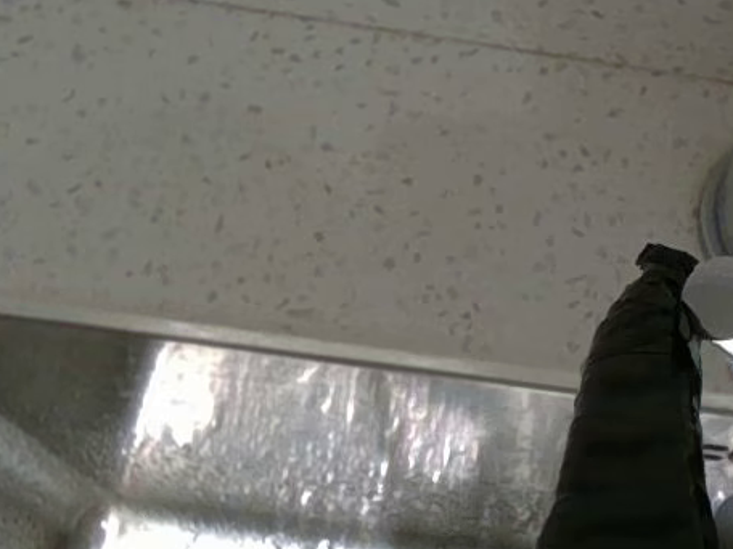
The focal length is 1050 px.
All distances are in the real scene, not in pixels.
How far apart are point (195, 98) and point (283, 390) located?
0.079 meters

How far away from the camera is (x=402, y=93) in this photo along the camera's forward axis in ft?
0.957

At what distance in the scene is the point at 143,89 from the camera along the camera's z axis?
11.80 inches

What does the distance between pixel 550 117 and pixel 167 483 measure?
22.0 centimetres

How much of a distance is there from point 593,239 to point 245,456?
0.155 metres

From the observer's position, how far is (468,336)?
0.873 feet

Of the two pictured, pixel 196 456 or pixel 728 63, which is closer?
pixel 728 63

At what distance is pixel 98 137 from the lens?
29.6 cm

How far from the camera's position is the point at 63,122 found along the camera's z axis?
11.76 inches

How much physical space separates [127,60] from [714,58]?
0.154 m

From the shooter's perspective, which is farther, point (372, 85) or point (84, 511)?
point (84, 511)

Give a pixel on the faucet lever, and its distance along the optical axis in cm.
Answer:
[722,296], 12.2 cm

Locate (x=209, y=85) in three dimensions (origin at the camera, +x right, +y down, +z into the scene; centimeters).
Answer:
(-3.8, -4.8, 29.8)

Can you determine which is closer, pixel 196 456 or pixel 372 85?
pixel 372 85

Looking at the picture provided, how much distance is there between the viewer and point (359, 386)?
0.285 metres

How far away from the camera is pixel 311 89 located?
295mm

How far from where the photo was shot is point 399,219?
0.279 m

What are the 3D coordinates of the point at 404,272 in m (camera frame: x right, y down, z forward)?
(0.010, 0.000, 0.274)
